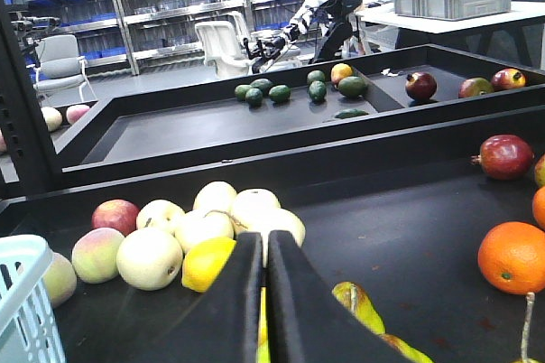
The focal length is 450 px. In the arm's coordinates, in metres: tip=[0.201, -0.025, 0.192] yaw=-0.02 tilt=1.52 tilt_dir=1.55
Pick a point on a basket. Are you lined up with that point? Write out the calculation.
Basket: pixel (17, 341)
Where the gripper would land if it went straight down: below the image
Offset right in the image ≈ -0.238 m
Offset up in the image ≈ 0.210 m
Image right, in the arm's axes = (cos(yaw), sin(yaw)) = (cos(-0.02), sin(-0.02)) = (1.000, -0.020)
Image up, in the arm's axes = (-sin(yaw), cos(yaw)) = (0.020, 1.000)
Move = offset right × image right + offset up × image up = -0.238 × (1.000, -0.020) + 0.210 × (0.020, 1.000) = (-0.234, 0.215) m
New position = tip + move = (0.201, -0.025) + (-0.234, 0.215) = (-0.033, 0.190) m
Distance to move = √((-0.234)² + 0.215²) = 0.318 m
Lined up (within 0.02 m)? 0.318 ≥ 0.02, so no
